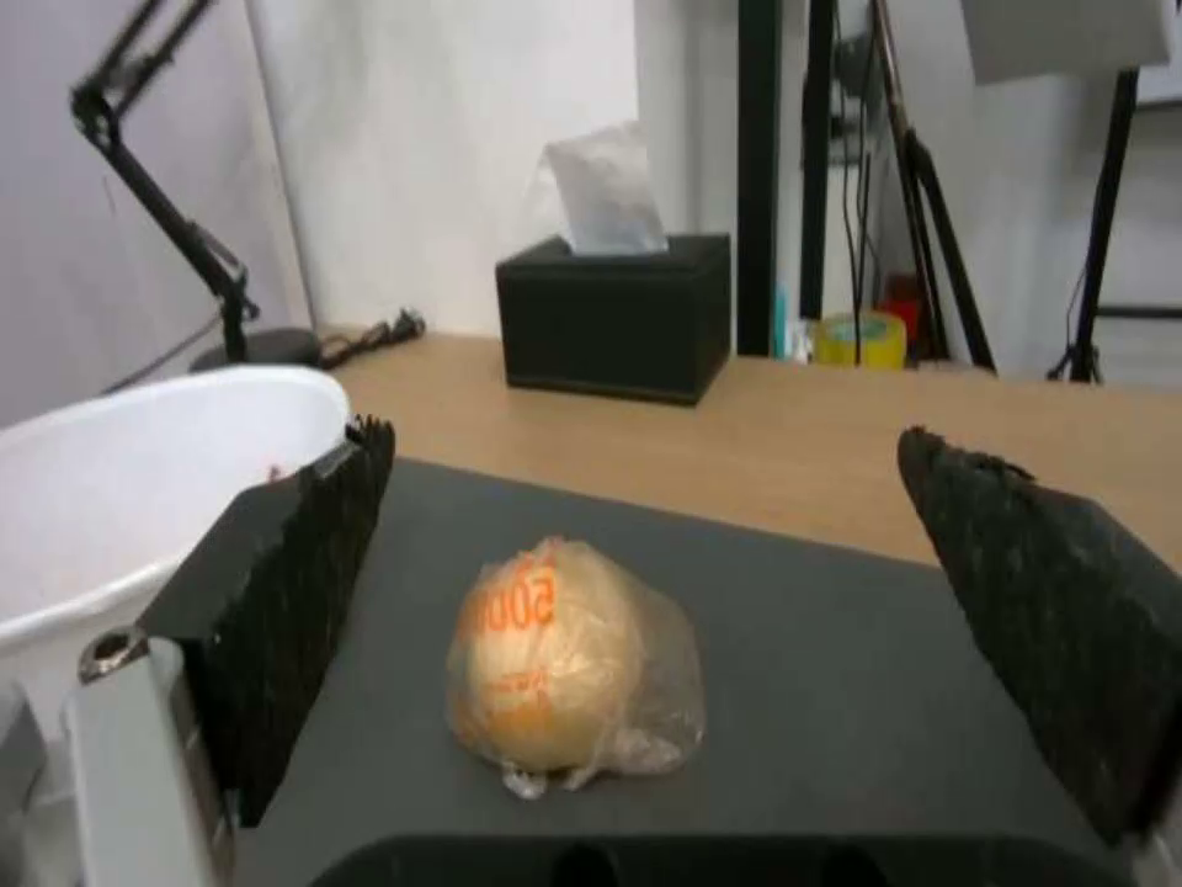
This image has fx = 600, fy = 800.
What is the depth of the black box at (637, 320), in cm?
58.7
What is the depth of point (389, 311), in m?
0.830
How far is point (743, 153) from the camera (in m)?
0.687
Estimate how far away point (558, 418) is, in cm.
54.4
